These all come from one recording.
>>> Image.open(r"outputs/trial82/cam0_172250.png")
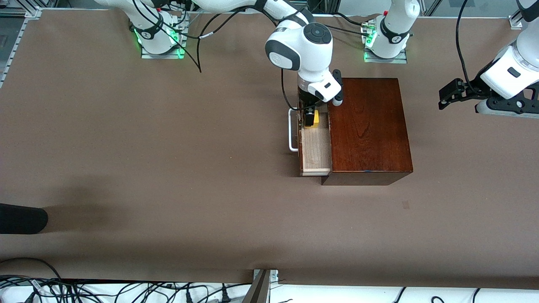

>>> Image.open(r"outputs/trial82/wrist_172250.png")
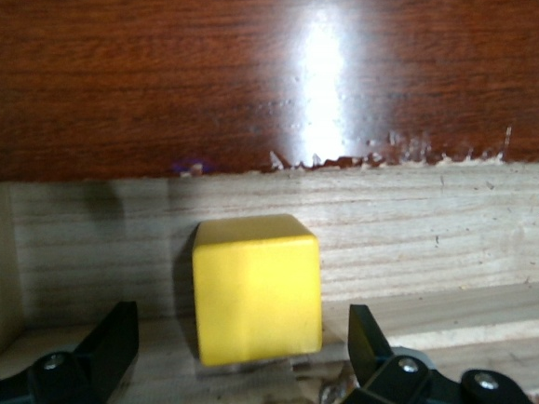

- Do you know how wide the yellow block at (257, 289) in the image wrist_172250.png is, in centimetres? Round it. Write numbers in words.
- five centimetres
